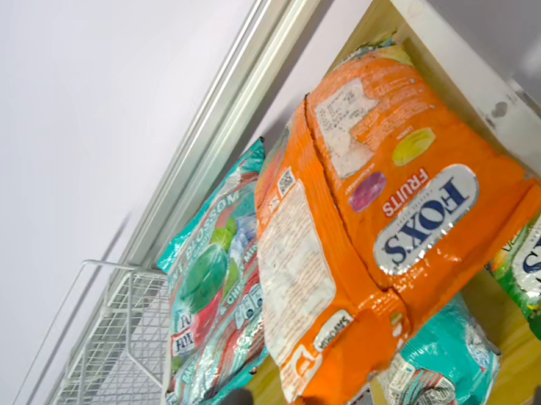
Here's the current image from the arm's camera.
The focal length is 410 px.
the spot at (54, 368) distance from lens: 0.523m
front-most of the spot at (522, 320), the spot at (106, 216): the spot at (522, 320)
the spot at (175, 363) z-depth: 0.295m
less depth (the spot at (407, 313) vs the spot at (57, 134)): the spot at (407, 313)
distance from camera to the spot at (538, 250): 0.249m
